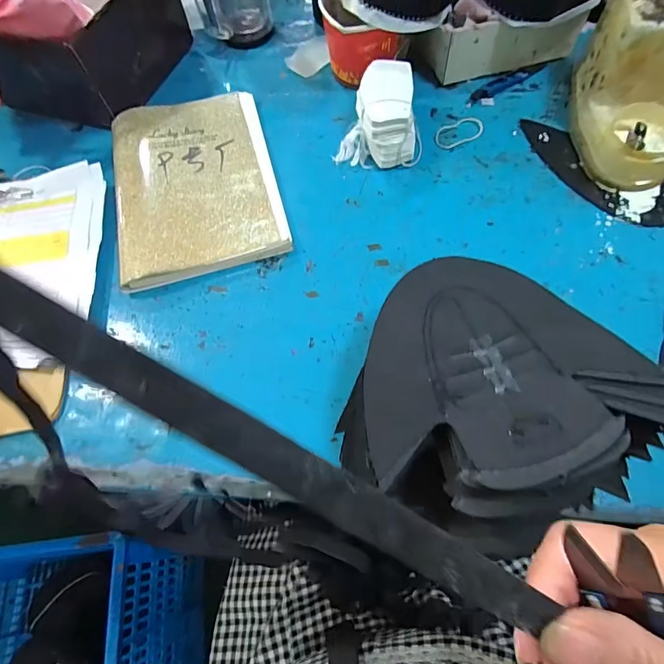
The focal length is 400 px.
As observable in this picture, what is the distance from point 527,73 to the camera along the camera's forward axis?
512 mm

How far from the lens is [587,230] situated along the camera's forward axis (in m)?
0.41

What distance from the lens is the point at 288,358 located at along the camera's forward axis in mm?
374

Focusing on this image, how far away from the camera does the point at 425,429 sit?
10.25 inches

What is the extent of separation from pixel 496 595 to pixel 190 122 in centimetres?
54.7

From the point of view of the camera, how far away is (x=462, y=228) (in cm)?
42.0

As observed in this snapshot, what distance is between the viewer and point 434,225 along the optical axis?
425mm

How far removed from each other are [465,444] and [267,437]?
17.7cm

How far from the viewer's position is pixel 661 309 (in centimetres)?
36.7

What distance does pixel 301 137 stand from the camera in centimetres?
48.9

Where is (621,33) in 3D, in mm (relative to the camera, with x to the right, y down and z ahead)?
(275, -284, 383)

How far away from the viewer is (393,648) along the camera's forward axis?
0.32 metres

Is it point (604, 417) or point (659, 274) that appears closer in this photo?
point (604, 417)

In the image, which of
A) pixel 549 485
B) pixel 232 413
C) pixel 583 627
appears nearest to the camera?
pixel 232 413

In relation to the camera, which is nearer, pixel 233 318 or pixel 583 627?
pixel 583 627

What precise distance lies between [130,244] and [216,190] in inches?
4.29

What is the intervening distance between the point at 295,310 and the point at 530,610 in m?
0.31

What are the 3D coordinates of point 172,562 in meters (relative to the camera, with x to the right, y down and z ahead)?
(-0.345, 0.498, 0.869)

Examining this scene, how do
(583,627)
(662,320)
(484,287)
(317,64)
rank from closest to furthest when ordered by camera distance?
(583,627) → (484,287) → (662,320) → (317,64)

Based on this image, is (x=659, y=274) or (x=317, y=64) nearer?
(x=659, y=274)

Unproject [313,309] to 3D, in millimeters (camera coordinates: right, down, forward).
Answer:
(-18, -22, 393)

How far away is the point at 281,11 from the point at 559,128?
46.7 centimetres

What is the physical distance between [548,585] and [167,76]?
26.71 inches
